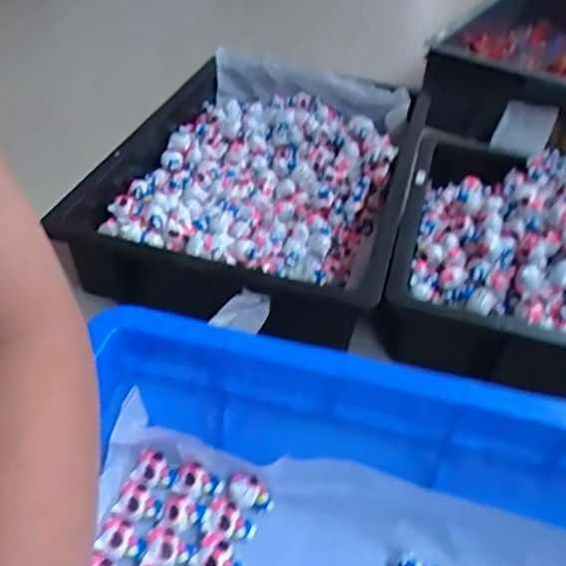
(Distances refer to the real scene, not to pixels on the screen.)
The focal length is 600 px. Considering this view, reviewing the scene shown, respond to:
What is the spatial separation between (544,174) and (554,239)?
0.139 meters

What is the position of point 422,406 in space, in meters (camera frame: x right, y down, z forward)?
(0.084, 0.074, 0.362)

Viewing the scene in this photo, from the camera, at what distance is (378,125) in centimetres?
79.1

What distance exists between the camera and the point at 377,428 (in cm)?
38.5

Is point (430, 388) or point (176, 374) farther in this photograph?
point (176, 374)

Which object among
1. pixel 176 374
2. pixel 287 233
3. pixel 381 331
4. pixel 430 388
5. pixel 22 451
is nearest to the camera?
pixel 22 451

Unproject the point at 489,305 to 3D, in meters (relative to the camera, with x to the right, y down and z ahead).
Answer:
(0.188, 0.020, 0.543)

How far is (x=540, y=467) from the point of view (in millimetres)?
372

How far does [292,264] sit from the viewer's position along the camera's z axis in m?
0.644

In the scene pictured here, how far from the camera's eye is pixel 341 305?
0.498 meters

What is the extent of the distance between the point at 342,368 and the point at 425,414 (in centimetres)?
6.0

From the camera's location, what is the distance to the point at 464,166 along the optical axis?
73.9 centimetres

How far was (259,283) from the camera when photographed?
1.717 ft

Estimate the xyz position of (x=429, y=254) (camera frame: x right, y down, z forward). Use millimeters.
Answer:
(141, -27, 575)

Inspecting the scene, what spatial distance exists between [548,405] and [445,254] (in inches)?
9.31

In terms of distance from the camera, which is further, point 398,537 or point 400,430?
point 398,537

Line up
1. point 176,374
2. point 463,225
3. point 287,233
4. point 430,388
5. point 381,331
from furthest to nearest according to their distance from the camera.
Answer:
point 287,233
point 463,225
point 381,331
point 176,374
point 430,388

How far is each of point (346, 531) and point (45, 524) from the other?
0.258 metres

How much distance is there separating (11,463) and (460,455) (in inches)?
10.73

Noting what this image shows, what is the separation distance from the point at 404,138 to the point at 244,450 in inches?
18.48

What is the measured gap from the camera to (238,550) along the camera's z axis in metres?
0.419

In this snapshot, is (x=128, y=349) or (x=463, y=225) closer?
(x=128, y=349)

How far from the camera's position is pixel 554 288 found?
545mm
